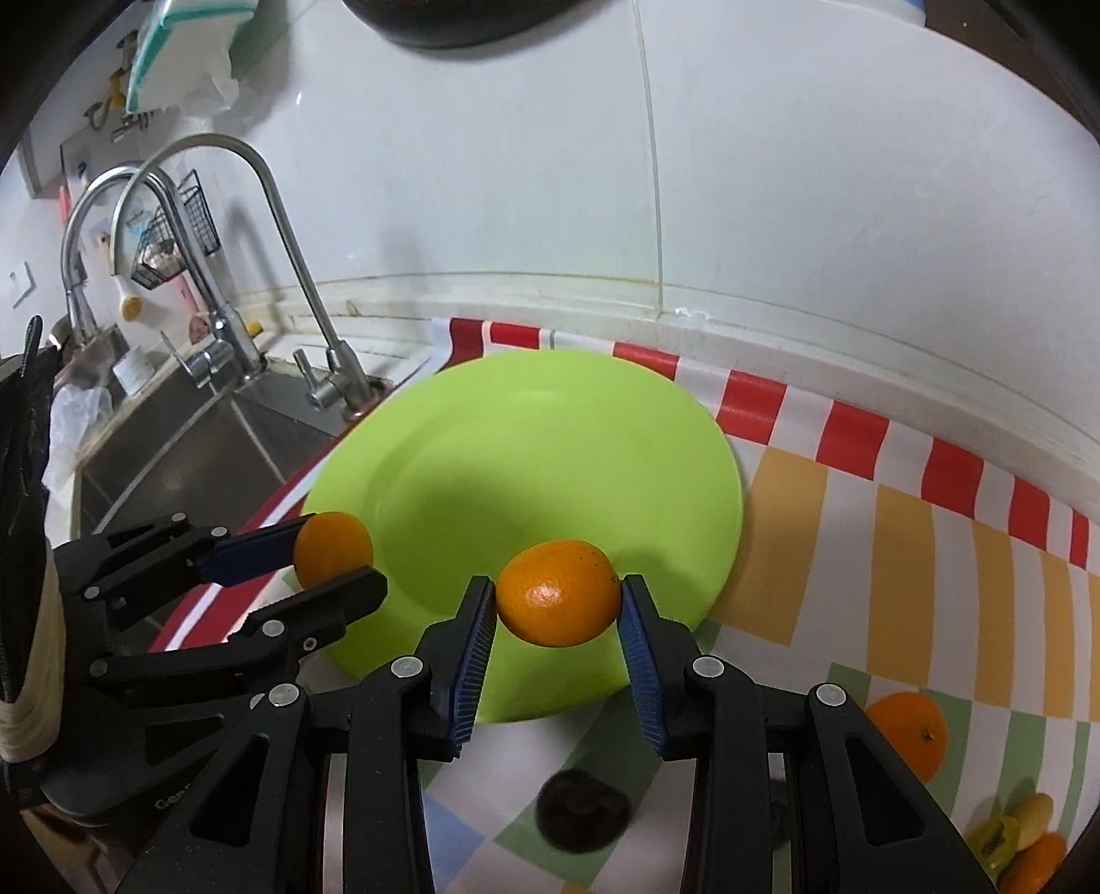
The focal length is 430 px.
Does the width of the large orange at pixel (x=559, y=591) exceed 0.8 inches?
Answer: yep
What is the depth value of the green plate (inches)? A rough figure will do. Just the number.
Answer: 9
